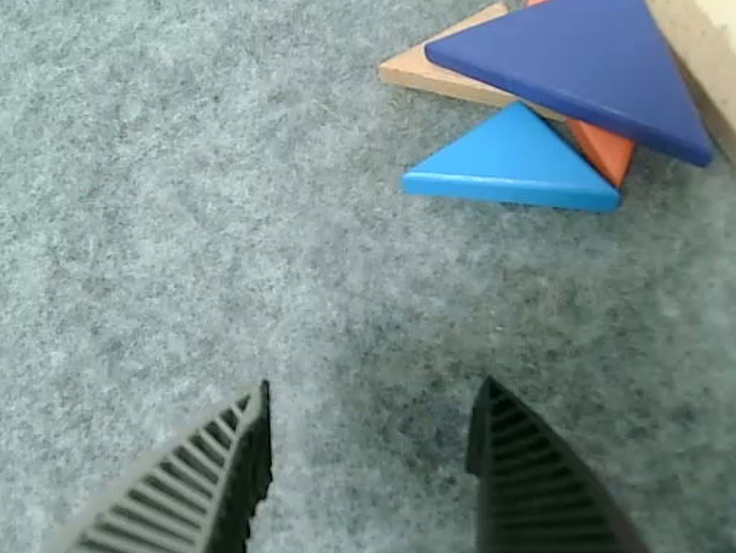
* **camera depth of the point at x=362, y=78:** 16.6 centimeters
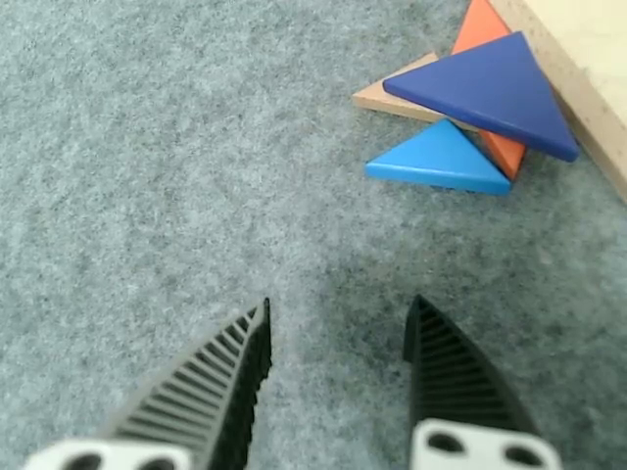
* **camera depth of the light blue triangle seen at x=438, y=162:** 13.9 centimeters
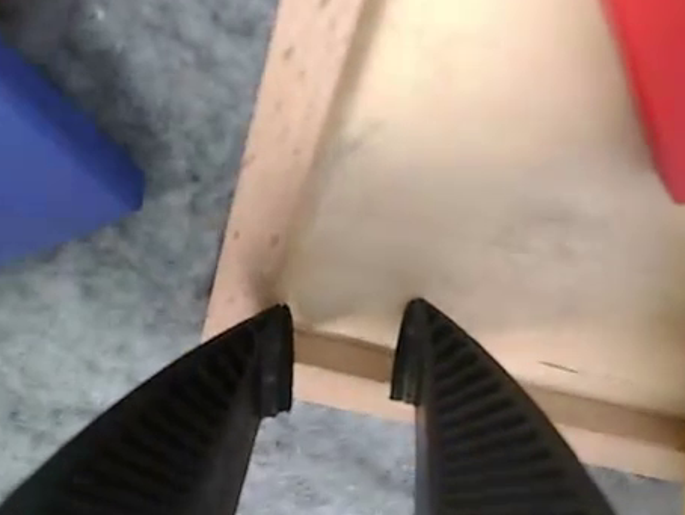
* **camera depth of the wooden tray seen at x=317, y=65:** 10.1 centimeters
